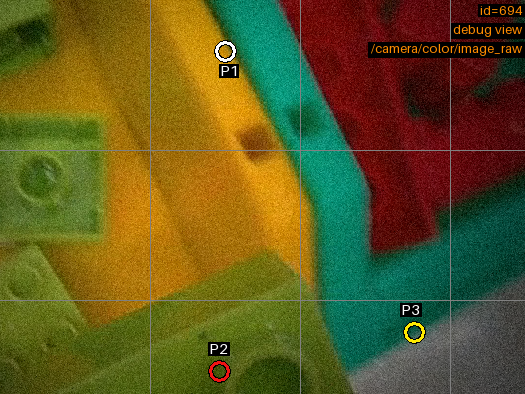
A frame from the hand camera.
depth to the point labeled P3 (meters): 0.194
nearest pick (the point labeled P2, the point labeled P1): point labeled P2
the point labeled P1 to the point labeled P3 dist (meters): 0.089
